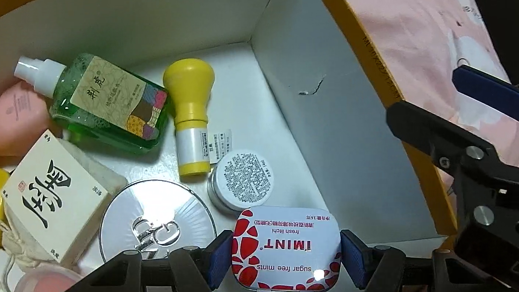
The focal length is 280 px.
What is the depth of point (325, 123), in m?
0.197
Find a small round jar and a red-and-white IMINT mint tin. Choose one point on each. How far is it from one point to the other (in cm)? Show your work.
Small round jar: pixel (242, 180), depth: about 17.4 cm
Red-and-white IMINT mint tin: pixel (286, 250), depth: about 13.2 cm
Gap across the image: about 4.4 cm
Depth gap = 17.4 - 13.2 = 4.2 cm
Straight-line distance = sqrt(gap across the image^2 + depth gap^2) = sqrt(4.4^2 + 4.2^2) = 6.1 cm
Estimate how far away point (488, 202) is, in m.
0.069
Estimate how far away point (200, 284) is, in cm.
7.6
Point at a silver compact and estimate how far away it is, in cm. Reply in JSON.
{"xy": [155, 221], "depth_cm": 14.7}
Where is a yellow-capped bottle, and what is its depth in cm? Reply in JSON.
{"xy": [190, 117], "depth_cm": 17.5}
